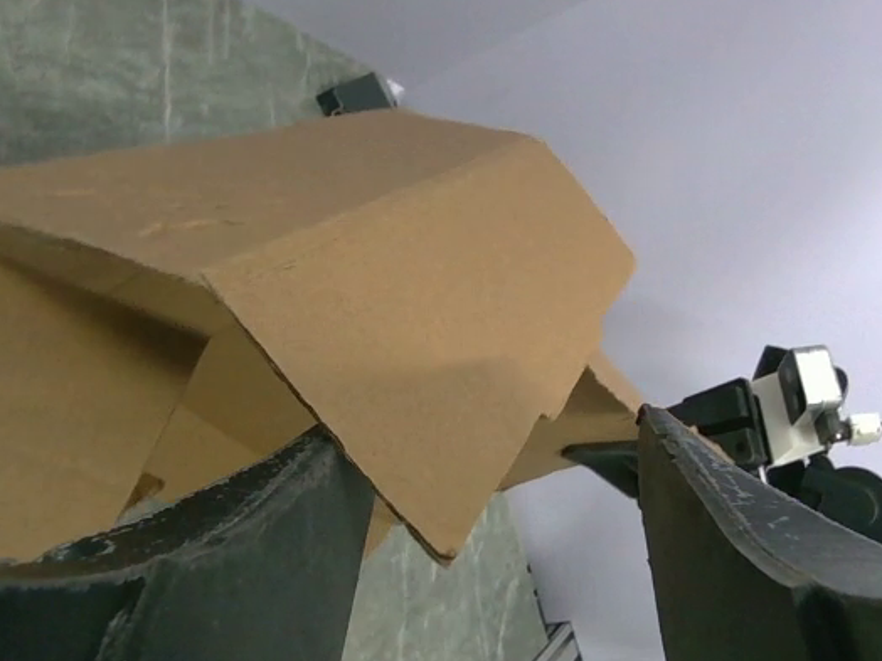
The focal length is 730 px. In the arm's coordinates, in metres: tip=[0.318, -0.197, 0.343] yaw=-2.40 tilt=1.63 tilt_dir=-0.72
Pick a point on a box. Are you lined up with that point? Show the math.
Box: at (110, 315)
Spot straight below the gripper: (478, 427)
Error right in the picture ~ -0.053 m
Error up in the picture ~ 0.012 m
Picture right, in the arm's axes = (cos(yaw), sin(yaw)) = (cos(-2.40), sin(-2.40)) = (-0.737, -0.675)
Picture up, in the arm's axes = (-sin(yaw), cos(yaw)) = (0.675, -0.737)
Move = error right * picture right + error up * picture up = -0.053 * (-0.737, -0.675) + 0.012 * (0.675, -0.737) = (0.047, 0.027) m
New position = tip + move = (0.318, -0.197) + (0.047, 0.027) = (0.365, -0.170) m
Distance to move = sqrt(0.047**2 + 0.027**2) = 0.054 m
Lined up (within 0.02 m)? 0.054 >= 0.02, so no
